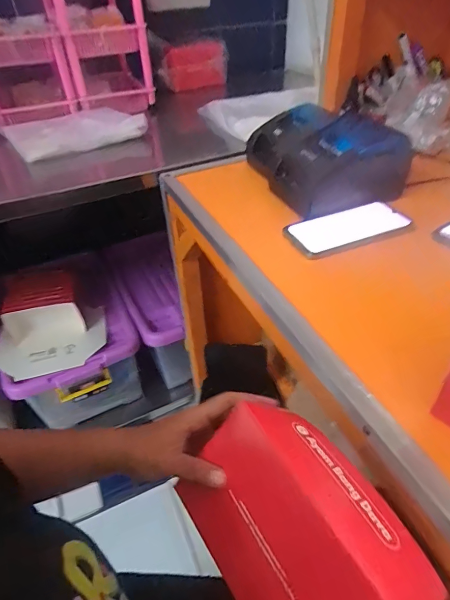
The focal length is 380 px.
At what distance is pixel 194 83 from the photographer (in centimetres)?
135.8

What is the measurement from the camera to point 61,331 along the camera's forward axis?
101.7 cm

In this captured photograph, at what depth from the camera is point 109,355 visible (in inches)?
39.97

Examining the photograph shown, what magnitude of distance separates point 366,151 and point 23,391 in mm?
917

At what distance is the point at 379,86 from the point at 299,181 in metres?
0.366

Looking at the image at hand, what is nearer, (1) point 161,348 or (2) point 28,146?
(2) point 28,146

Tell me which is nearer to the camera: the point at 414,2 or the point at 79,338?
the point at 414,2

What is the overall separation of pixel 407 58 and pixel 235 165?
0.418 meters

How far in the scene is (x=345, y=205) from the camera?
22.76 inches

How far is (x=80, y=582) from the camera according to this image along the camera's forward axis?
246 millimetres

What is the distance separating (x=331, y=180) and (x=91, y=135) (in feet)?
1.733

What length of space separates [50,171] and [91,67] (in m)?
0.461

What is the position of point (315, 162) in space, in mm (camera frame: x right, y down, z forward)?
(137, -207, 579)

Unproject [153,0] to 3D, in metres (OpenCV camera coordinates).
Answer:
(-0.196, -0.826, 1.059)

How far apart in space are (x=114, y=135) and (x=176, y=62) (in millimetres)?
533

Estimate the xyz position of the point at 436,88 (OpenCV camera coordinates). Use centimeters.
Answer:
(35.6, -35.6, 64.9)

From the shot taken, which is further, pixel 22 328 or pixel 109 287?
pixel 109 287

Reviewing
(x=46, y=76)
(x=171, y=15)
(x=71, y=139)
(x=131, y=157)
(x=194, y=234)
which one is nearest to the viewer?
(x=194, y=234)

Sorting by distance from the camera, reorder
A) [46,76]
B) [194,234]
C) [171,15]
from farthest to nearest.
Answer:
[171,15] → [46,76] → [194,234]

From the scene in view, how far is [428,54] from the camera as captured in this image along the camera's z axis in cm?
82.3

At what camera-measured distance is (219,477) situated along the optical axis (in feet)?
1.025

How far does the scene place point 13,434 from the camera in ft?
1.236

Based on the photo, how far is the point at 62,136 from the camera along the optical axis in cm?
78.3
